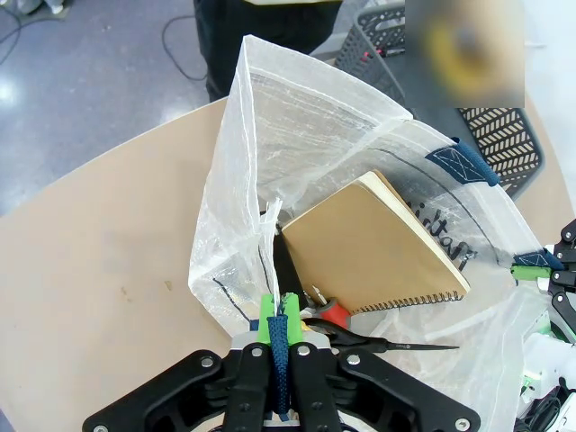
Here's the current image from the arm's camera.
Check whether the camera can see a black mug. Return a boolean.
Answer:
false
Locate the kraft spiral notebook and estimate the distance from the camera (centimeters).
Answer:
<379, 242>, 23 centimeters
How far does the camera sit from the spot at pixel <364, 121> (centimeters)? Round it.
Answer:
It's roughly 19 centimeters from the lens.
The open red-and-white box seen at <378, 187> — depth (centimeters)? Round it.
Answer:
This image doesn't seem to have an open red-and-white box in it.
How far does the navy strap handle seen at <280, 353> lie from the point of view of this shot (centimeters)? Round it.
Answer:
About 11 centimeters.
